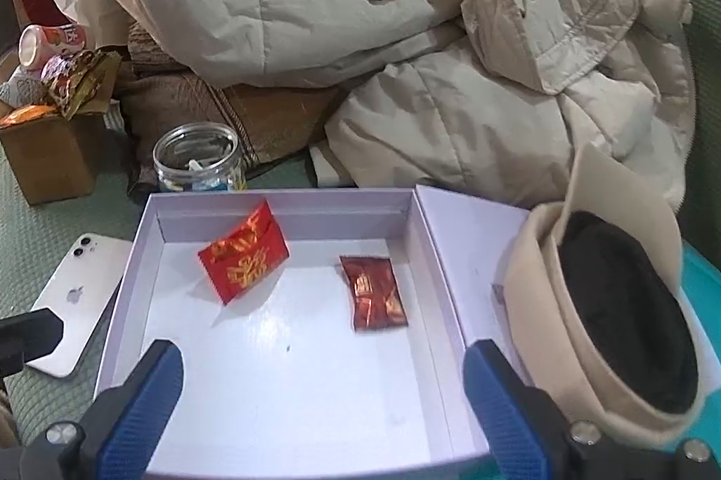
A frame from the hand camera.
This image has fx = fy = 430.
- Explaining to a person looking back at the camera: is the beige hat on their right or left relative to the dark red packet @ column 376, row 292?
- left
- To guide a person at the camera from the beige hat to the dark red packet @ column 376, row 292, do I say go left or right?
- left
- With pixel x increasing to the right, is the bright red packet @ column 246, row 256's x-coordinate minus the image centre's x negative or positive?
- negative
